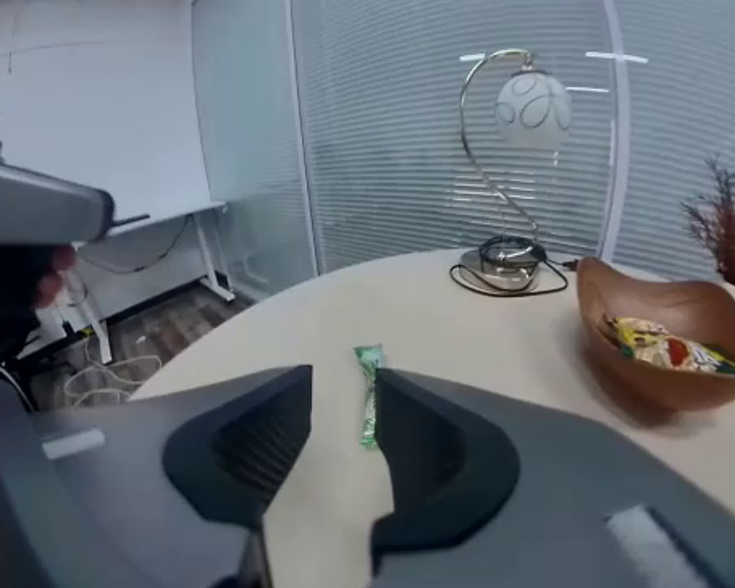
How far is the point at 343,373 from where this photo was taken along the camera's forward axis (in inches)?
10.12

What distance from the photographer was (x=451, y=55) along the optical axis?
18.83 inches

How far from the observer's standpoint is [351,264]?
1039 mm

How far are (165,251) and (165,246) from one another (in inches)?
1.44

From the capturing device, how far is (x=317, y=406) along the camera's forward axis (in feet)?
0.73

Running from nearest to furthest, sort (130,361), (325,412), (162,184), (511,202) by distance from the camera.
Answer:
1. (325,412)
2. (511,202)
3. (130,361)
4. (162,184)

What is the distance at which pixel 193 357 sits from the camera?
0.873 feet

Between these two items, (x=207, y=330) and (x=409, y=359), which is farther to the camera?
(x=207, y=330)

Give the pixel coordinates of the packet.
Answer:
[369, 396]

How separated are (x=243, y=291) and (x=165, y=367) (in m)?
1.66

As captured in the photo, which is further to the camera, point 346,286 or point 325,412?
point 346,286

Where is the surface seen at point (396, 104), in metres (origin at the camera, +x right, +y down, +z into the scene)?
(0.105, -0.591, 0.629)

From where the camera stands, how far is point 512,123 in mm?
290

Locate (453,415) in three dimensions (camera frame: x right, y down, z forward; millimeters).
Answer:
(26, 37, 70)

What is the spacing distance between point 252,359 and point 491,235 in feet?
2.28

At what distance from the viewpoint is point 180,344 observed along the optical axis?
122.0 centimetres

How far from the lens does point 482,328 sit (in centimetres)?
30.9

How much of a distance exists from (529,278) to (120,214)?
80.40 inches
